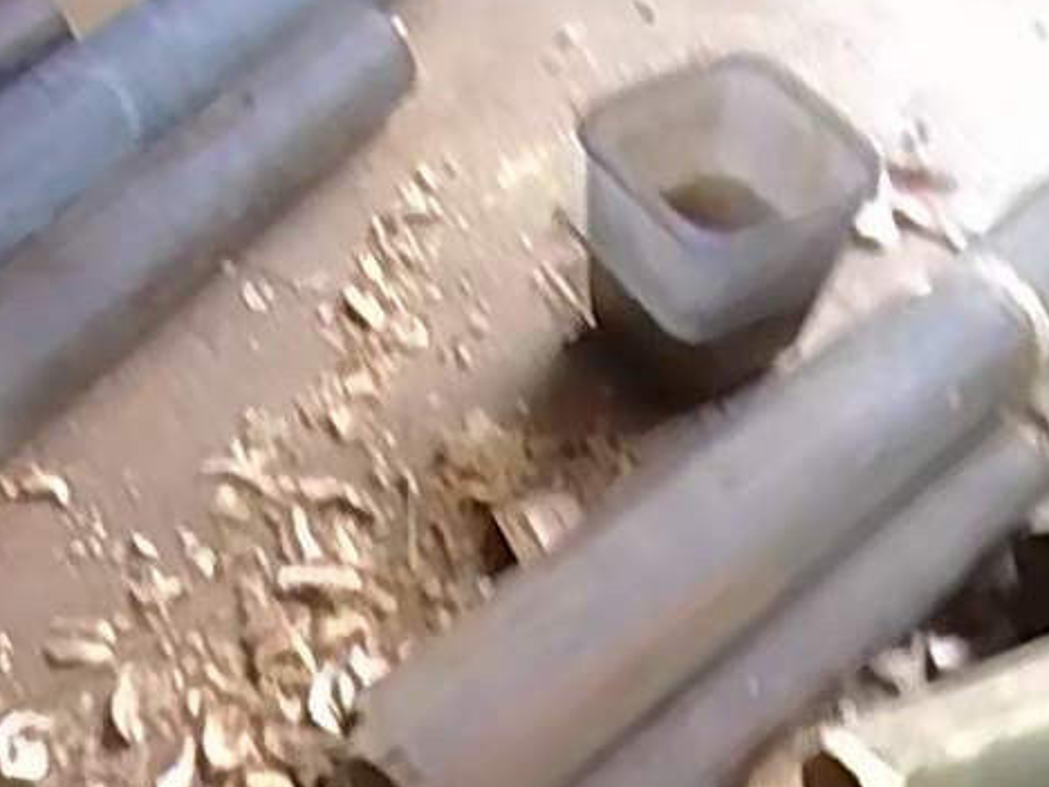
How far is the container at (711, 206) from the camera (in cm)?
79.9
